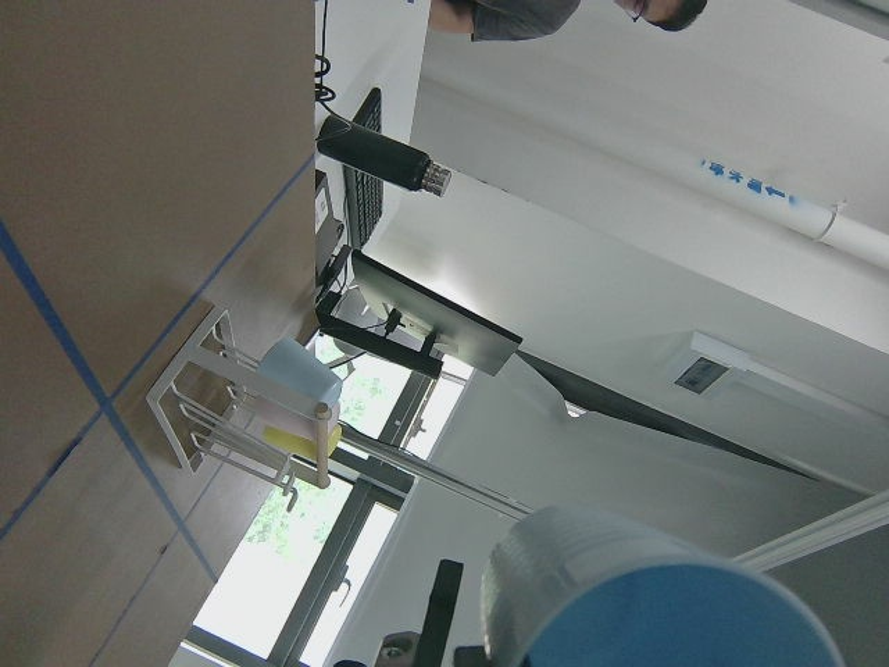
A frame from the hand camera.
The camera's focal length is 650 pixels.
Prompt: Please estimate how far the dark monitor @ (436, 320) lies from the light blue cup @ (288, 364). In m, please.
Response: approx 0.470 metres

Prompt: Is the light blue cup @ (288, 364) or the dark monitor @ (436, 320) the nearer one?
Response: The light blue cup, I think.

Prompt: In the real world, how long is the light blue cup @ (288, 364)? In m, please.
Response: I'd guess 0.090 metres.

